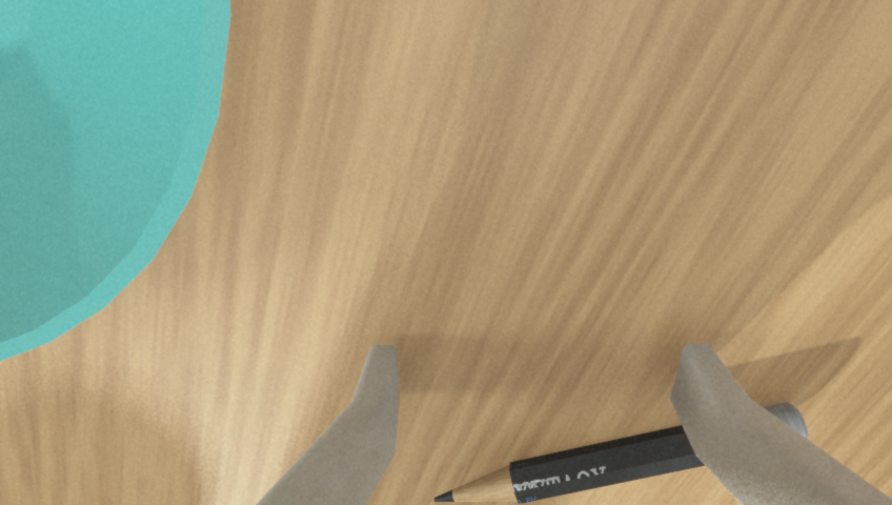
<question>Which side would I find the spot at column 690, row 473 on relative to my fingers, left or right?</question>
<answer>Right</answer>
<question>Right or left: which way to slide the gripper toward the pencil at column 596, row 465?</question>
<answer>Right</answer>
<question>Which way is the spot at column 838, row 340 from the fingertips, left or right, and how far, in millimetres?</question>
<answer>67 mm right</answer>
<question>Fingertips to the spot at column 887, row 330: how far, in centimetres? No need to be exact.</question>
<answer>8 cm</answer>
